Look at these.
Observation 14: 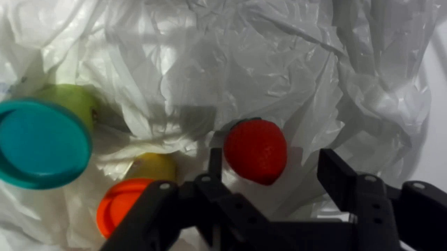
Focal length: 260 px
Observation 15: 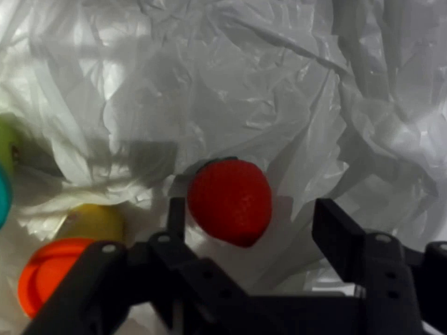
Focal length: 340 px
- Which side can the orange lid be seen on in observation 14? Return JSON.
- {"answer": "left"}
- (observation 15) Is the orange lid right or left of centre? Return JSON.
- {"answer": "left"}
